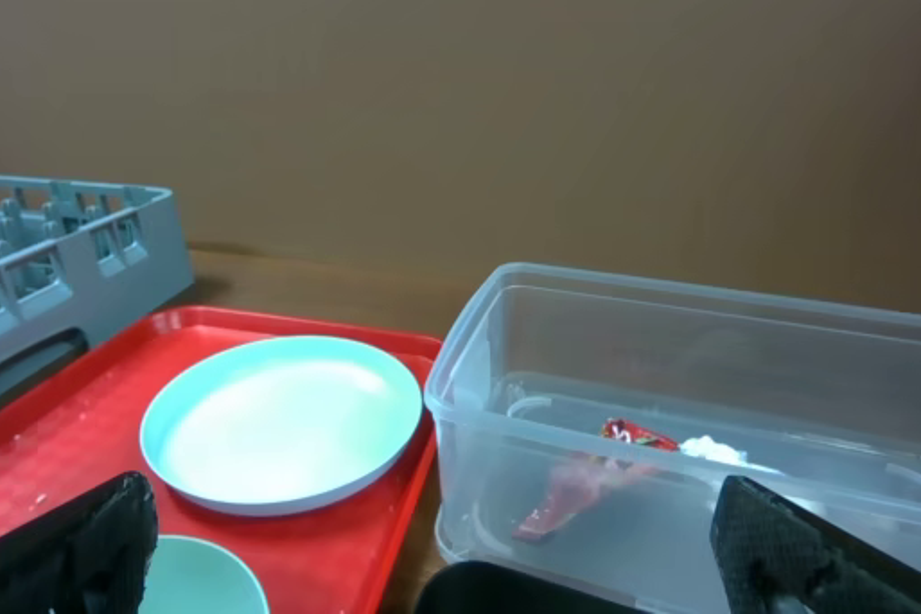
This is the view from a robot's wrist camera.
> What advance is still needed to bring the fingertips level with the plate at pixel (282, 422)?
0.255 m
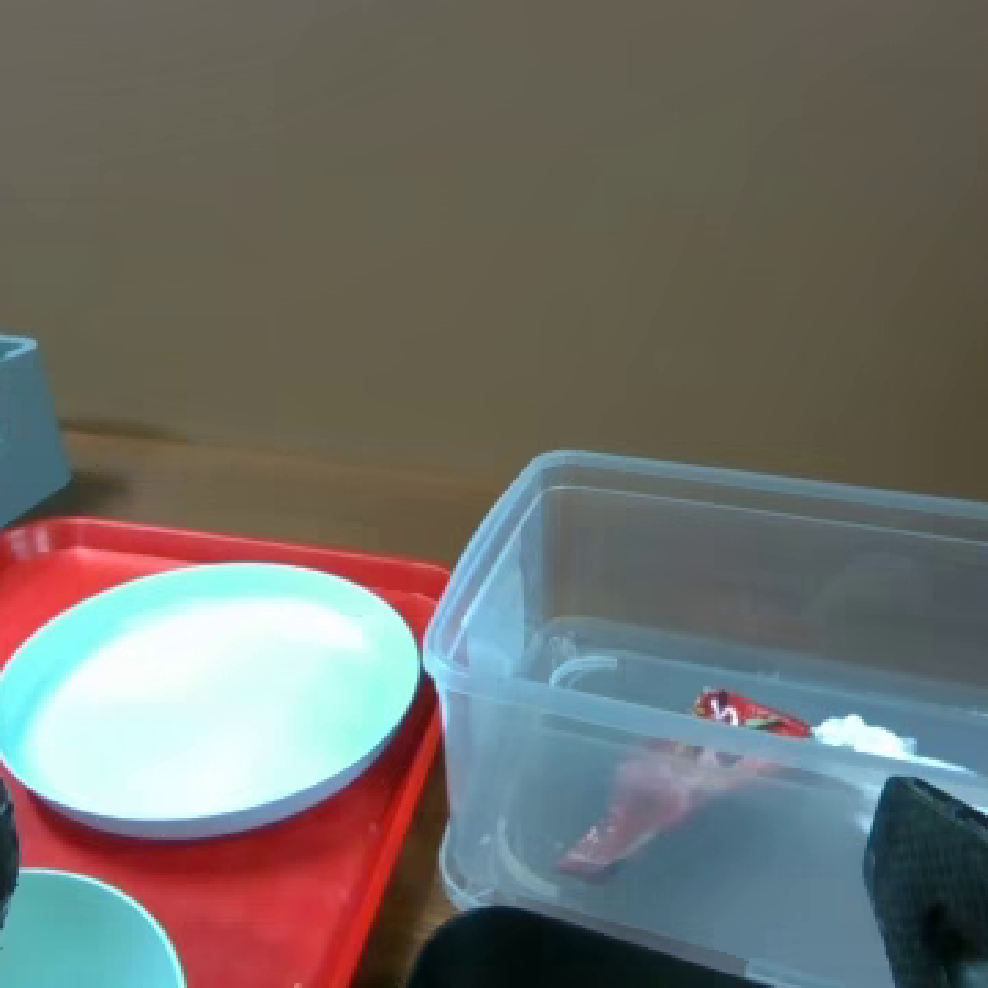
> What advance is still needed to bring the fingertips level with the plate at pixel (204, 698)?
0.253 m
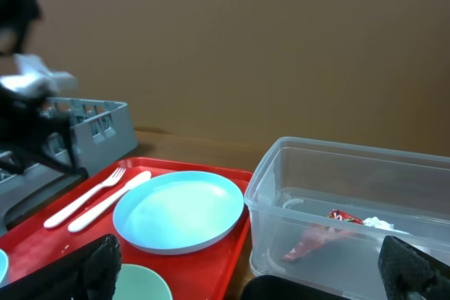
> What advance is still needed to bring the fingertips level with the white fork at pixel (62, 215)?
0.237 m
